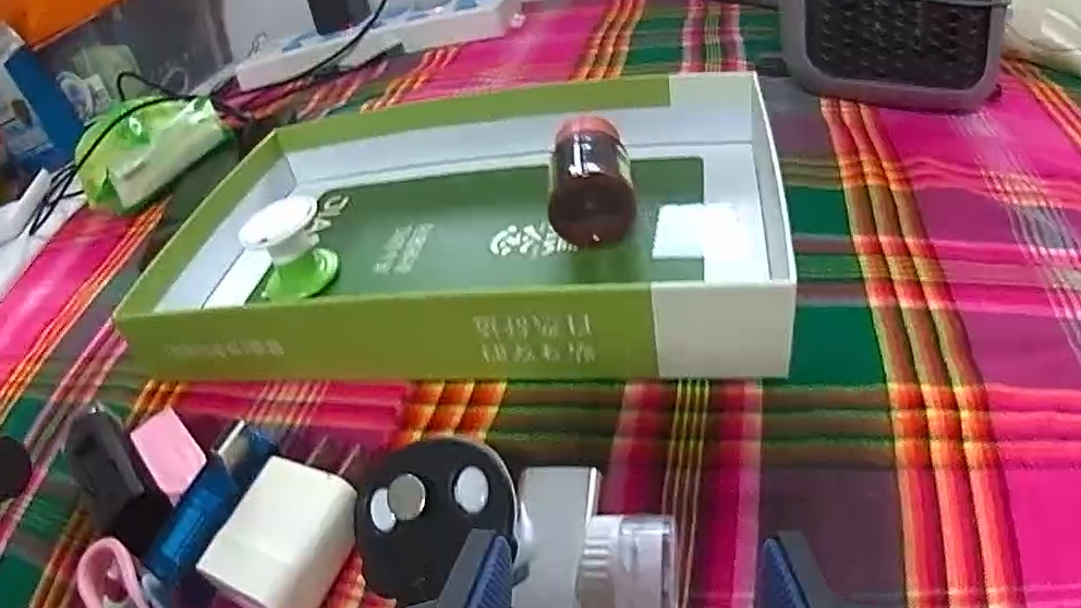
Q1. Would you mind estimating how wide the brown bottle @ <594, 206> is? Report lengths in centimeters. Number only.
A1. 2.8

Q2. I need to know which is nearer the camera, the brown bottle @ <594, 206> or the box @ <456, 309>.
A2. box

